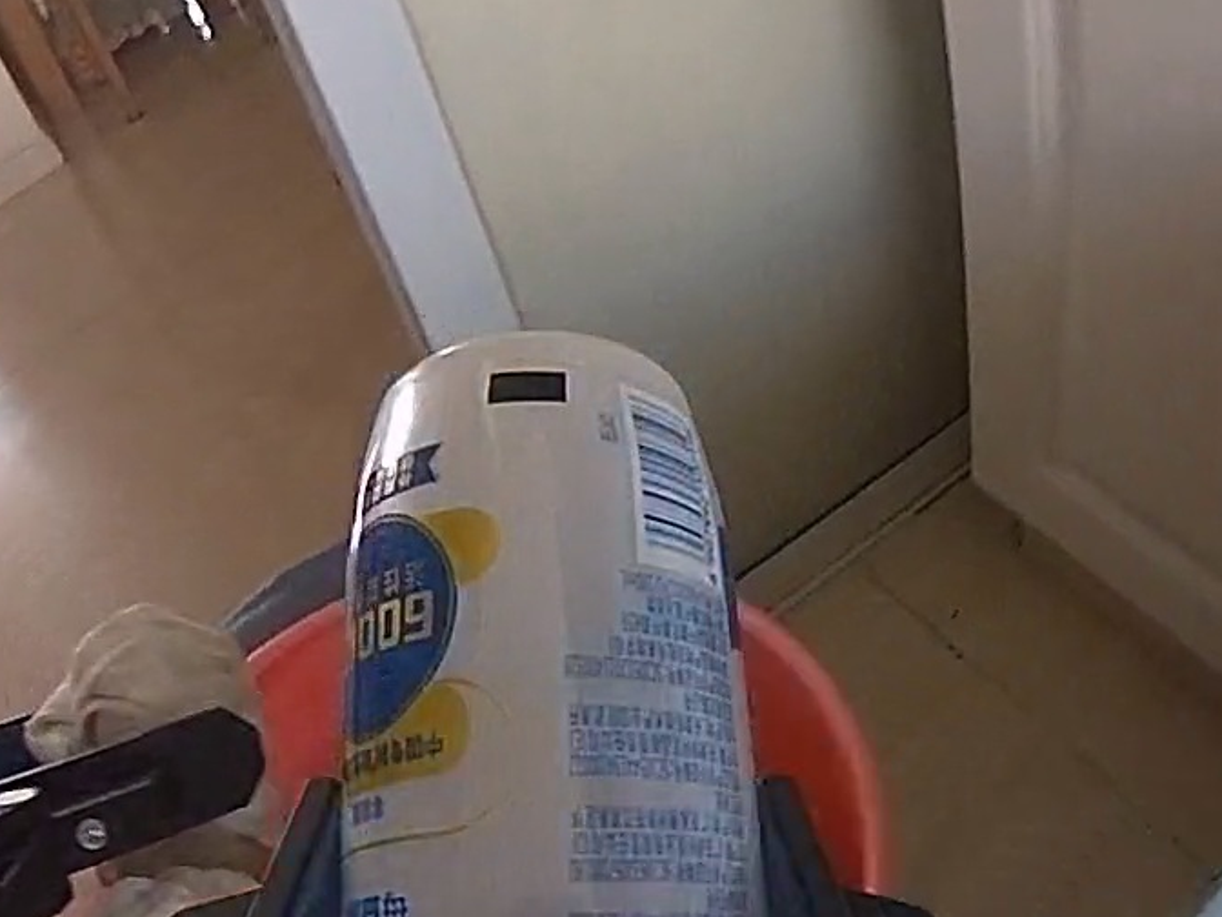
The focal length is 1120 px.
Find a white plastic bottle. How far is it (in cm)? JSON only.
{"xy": [551, 821], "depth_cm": 8.9}
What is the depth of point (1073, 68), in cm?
49.0
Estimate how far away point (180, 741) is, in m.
0.181
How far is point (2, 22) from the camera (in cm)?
207.0
